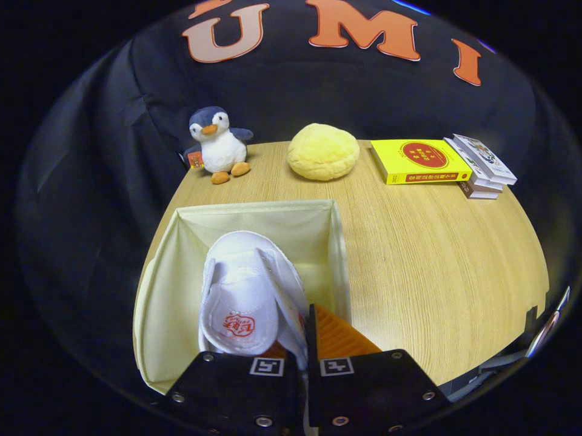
- Could you tell me how far apart point 319,162 and point 228,128 really are, in inches? A rough figure will do. Spell it out.
- ten inches
- please estimate depth for point 355,261
Measure in inches. A rough figure will do. Spell it out.
- thirteen inches
- Need depth of point 374,270 from the camera. Measure in inches. A rough figure will do. Spell it out.
- twelve inches
- Estimate how far from the lens point 410,301 is. Measure in inches. A rough figure will do. Spell it out.
- ten inches
- Roughly how far is point 355,261 from point 177,259 in the actual scene, in inches? A rough figure will do. Spell it out.
- eleven inches
- Report the depth value at point 177,259. Measure in inches. A rough figure will do. Spell it out.
- nine inches
